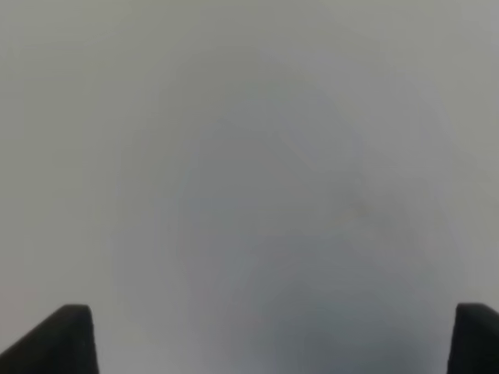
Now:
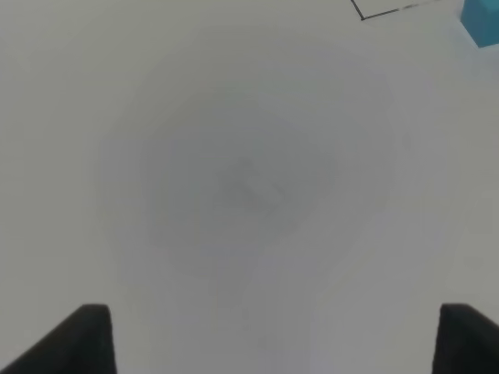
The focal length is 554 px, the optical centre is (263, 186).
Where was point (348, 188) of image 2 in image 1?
[468, 202]
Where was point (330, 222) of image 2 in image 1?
[452, 241]
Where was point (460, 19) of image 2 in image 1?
out of view
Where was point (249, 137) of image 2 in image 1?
[364, 145]
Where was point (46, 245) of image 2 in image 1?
[194, 268]
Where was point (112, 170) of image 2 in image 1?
[238, 188]
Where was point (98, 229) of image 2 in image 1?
[237, 251]
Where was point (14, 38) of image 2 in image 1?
[115, 36]
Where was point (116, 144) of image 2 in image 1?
[237, 158]
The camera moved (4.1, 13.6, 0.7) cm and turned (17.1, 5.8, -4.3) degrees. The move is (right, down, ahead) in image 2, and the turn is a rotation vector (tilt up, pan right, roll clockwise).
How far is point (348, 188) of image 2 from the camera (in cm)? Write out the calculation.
Match in image 1: (468, 202)
Lens distortion: small
Corrected for the turn = (468, 202) rotated by (-17.1, -5.8, 4.3) degrees = (408, 385)
Parallax in y = 385 − 188 = 197 px
Pixels from centre = 385 − 186 = 199 px
Depth = (focal length × move down − pixels from centre × move ahead) ÷ parallax = (554 × 13.6 − 199 × 0.7) ÷ 197 = (7534.4 − 139.3) ÷ 197 = 7395.1 ÷ 197 = 37.5 cm
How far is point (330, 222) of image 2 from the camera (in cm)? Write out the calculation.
Match in image 1: (452, 241)
Lens distortion: small
Corrected for the turn = (452, 241) rotated by (-17.1, -5.8, 4.3) degrees = (392, 427)
Parallax in y = 427 − 222 = 205 px
Pixels from centre = 427 − 186 = 241 px
Depth = (focal length × move down − pixels from centre × move ahead) ÷ parallax = (554 × 13.6 − 241 × 0.7) ÷ 205 = (7534.4 − 168.7) ÷ 205 = 7365.7 ÷ 205 = 35.9 cm
